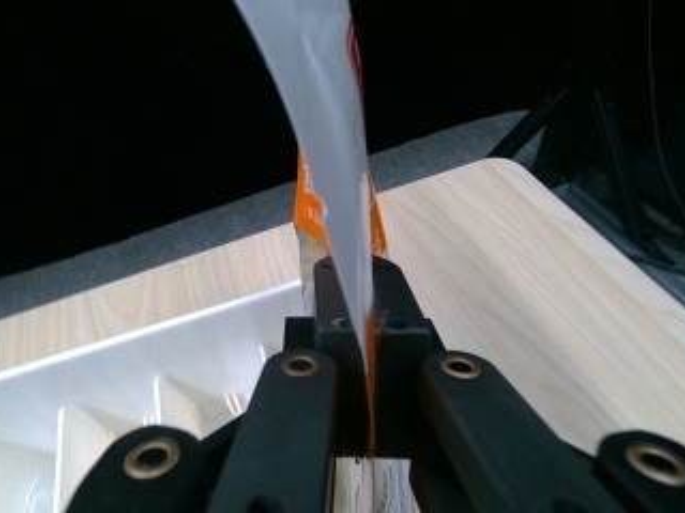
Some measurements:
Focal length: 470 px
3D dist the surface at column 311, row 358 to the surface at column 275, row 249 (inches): 12.1
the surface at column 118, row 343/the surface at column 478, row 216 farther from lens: surface at column 478, row 216
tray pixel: column 65, row 370
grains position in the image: Not in frame.
